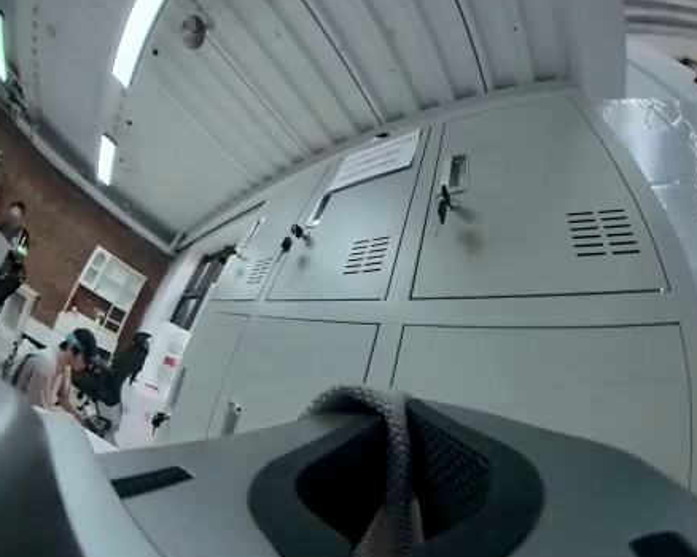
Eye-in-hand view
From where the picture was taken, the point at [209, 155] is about 2.316 metres away.
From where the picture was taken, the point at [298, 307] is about 0.375 metres away.
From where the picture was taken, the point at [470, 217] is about 0.271 metres away.
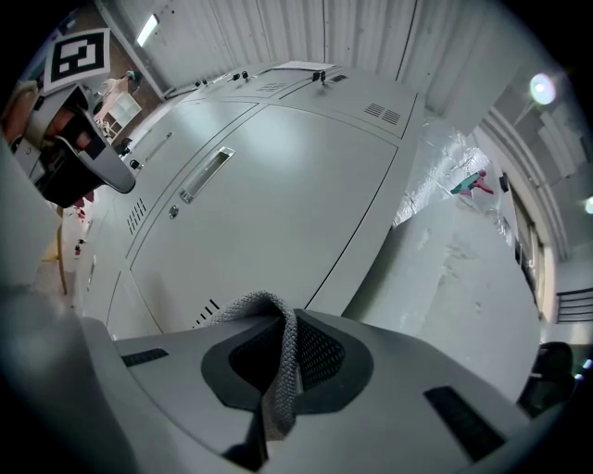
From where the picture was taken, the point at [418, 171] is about 0.250 metres away.
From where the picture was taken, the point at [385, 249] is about 0.149 metres away.
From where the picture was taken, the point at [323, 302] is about 0.126 metres away.
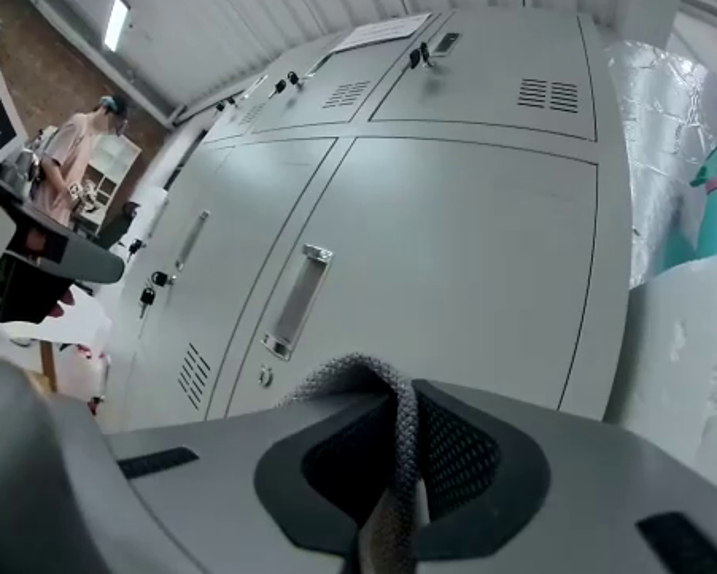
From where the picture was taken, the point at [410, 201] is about 0.204 metres away.
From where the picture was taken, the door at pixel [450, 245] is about 0.175 metres away.
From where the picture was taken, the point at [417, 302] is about 0.176 metres away.
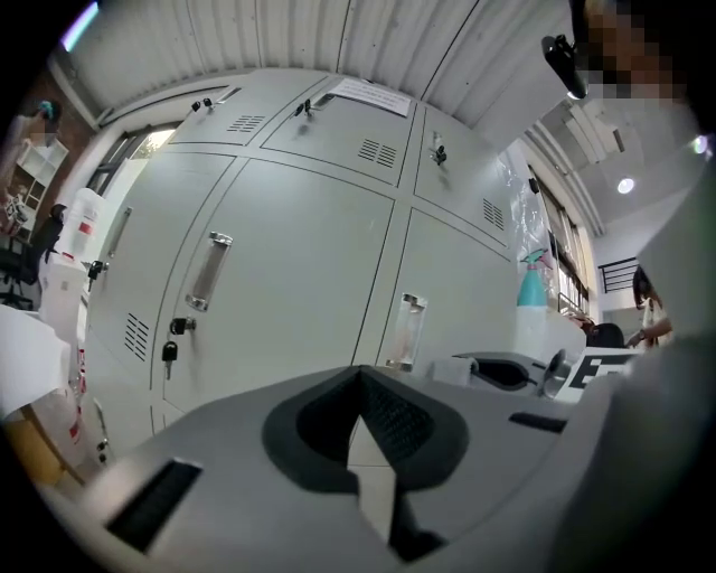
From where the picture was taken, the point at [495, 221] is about 0.315 metres away.
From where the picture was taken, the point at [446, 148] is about 0.327 metres away.
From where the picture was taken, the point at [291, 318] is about 0.198 metres away.
